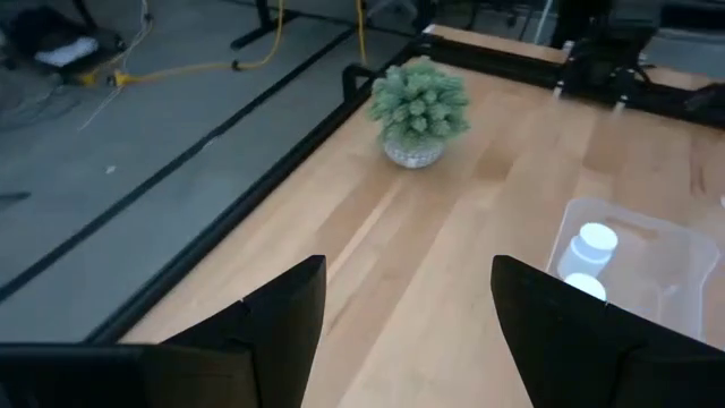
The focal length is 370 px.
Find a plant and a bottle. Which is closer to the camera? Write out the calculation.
Plant: at (419, 95), depth ≈ 49.6 cm
Bottle: at (590, 249), depth ≈ 38.7 cm
Depths: 38.7 < 49.6
Closer to the camera: bottle
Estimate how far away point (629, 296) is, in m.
0.423
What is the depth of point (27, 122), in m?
2.363
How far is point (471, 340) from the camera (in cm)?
39.5
